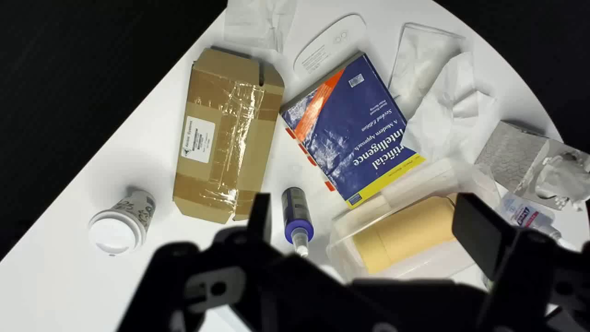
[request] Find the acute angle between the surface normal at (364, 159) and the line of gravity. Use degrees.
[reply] 2°
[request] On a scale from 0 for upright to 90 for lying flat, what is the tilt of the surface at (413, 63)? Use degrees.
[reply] 89°
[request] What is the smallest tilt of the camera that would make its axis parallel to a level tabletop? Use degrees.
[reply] 69°
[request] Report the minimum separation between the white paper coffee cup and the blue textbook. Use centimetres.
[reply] 29.4cm
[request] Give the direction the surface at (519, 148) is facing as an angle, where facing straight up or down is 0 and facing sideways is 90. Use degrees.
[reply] 90°
